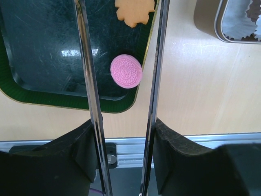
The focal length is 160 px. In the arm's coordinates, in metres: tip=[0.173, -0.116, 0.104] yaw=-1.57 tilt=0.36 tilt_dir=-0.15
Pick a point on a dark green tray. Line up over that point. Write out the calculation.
Dark green tray: at (36, 49)
Spot straight below the gripper: (124, 84)
Gap right in the picture ~ -0.111 m
Gap up in the picture ~ 0.044 m
Picture right, in the arm's axes = (cos(yaw), sin(yaw)) = (cos(-1.57), sin(-1.57)) = (0.001, -1.000)
Picture up, in the arm's axes = (-sin(yaw), cos(yaw)) = (1.000, 0.001)
Move = gap right * picture right + gap up * picture up = -0.111 * (0.001, -1.000) + 0.044 * (1.000, 0.001) = (0.044, 0.111) m
Target = tip + move = (0.173, -0.116) + (0.044, 0.111) = (0.217, -0.005) m
Length of the move = sqrt(0.044**2 + 0.111**2) = 0.119 m
Lined up before moving (within 0.02 m)? 0.119 >= 0.02, so no
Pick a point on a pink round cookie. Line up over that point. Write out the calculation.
Pink round cookie: at (126, 72)
Spot straight below the gripper: (124, 84)
Gap right in the picture ~ 0.004 m
Gap up in the picture ~ 0.017 m
Picture right, in the arm's axes = (cos(yaw), sin(yaw)) = (cos(-1.57), sin(-1.57)) = (0.001, -1.000)
Picture up, in the arm's axes = (-sin(yaw), cos(yaw)) = (1.000, 0.001)
Move = gap right * picture right + gap up * picture up = 0.004 * (0.001, -1.000) + 0.017 * (1.000, 0.001) = (0.017, -0.004) m
Target = tip + move = (0.173, -0.116) + (0.017, -0.004) = (0.190, -0.120) m
Length of the move = sqrt(0.017**2 + (-0.004)**2) = 0.017 m
Lined up before moving (within 0.02 m)? 0.017 < 0.02, so yes
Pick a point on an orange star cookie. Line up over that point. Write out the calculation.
Orange star cookie: at (134, 9)
Spot straight below the gripper: (124, 84)
Gap right in the picture ~ 0.014 m
Gap up in the picture ~ 0.087 m
Picture right, in the arm's axes = (cos(yaw), sin(yaw)) = (cos(-1.57), sin(-1.57)) = (0.001, -1.000)
Picture up, in the arm's axes = (-sin(yaw), cos(yaw)) = (1.000, 0.001)
Move = gap right * picture right + gap up * picture up = 0.014 * (0.001, -1.000) + 0.087 * (1.000, 0.001) = (0.087, -0.014) m
Target = tip + move = (0.173, -0.116) + (0.087, -0.014) = (0.260, -0.130) m
Length of the move = sqrt(0.087**2 + (-0.014)**2) = 0.088 m
Lined up before moving (within 0.02 m)? 0.088 >= 0.02, so no
